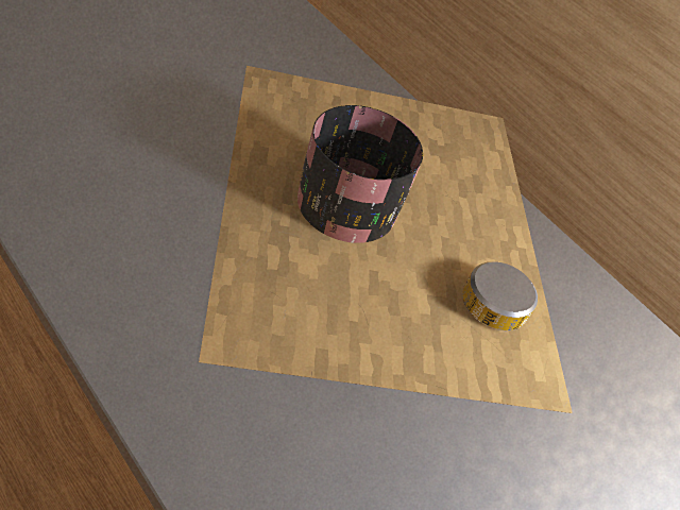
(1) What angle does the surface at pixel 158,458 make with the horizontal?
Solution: 0°
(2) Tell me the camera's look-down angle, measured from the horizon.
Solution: 46°
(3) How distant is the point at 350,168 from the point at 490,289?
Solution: 26 centimeters
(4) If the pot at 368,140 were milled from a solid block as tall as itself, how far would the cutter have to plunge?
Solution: 11 centimeters
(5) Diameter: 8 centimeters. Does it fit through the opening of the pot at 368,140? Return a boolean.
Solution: true
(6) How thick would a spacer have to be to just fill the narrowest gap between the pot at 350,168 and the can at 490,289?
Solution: 12 centimeters
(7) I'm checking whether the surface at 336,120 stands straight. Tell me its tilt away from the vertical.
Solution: 0°
